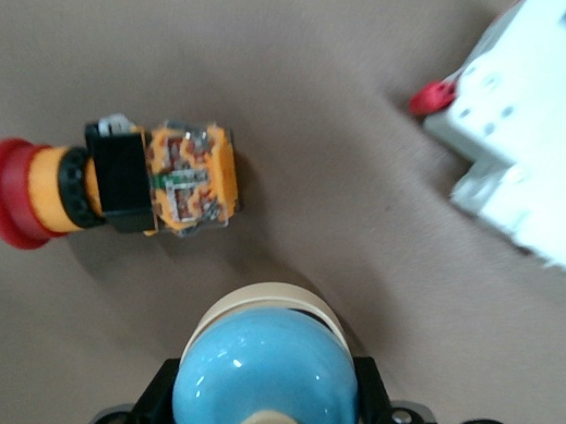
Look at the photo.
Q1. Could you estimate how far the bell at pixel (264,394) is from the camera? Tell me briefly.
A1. Its depth is about 11.3 cm.

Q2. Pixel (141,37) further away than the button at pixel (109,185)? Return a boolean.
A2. True

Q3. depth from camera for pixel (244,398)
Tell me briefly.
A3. I'd estimate 11.3 cm.

